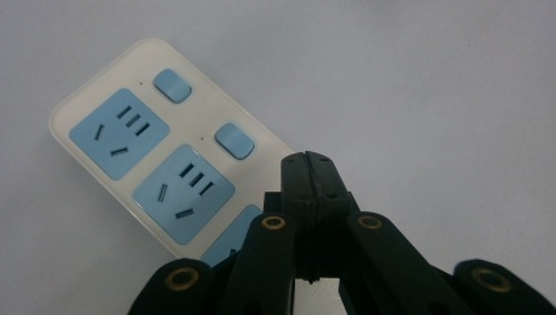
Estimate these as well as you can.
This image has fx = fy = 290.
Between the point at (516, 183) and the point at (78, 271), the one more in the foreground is the point at (78, 271).
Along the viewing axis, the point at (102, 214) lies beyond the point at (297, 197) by 2.8 inches.
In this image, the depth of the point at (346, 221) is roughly 2.9 inches.
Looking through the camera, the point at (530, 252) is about 6.4 inches away.
